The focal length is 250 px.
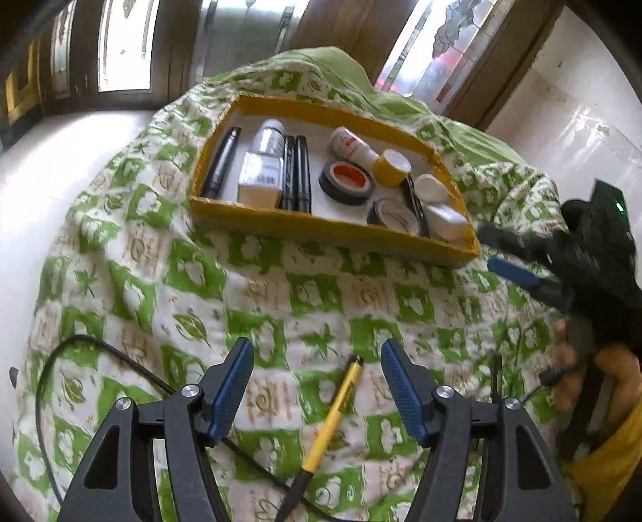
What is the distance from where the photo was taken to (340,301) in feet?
0.641

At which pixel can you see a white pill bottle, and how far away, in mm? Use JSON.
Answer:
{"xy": [431, 189], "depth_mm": 257}

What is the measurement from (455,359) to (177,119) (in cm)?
40.7

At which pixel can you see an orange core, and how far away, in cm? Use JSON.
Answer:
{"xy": [347, 183], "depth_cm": 25.5}

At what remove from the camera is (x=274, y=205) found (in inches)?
7.42

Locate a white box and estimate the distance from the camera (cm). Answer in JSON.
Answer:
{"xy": [447, 221], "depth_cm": 24.1}

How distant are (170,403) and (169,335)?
6.9 cm

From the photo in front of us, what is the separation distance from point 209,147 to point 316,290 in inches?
6.12

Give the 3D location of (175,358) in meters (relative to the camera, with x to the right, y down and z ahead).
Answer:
(-0.079, 0.046, 0.117)

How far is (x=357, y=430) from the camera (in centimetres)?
14.9

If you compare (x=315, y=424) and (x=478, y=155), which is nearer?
(x=315, y=424)

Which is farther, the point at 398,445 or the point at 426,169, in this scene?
the point at 426,169

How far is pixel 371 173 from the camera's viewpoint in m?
0.289

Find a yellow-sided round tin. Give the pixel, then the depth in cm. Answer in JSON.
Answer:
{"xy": [393, 167], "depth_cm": 26.3}

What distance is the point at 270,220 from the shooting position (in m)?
0.177

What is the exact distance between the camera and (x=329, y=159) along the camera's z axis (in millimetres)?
274

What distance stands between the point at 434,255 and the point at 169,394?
0.250 meters

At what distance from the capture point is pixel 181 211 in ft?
0.566

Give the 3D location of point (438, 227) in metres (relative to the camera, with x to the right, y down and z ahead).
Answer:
(0.138, -0.056, 0.253)

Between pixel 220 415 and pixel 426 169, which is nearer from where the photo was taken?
pixel 220 415

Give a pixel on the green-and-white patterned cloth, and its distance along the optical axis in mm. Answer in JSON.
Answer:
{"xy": [133, 257], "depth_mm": 133}

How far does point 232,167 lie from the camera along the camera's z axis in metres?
0.219

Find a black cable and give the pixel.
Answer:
(78, 339)
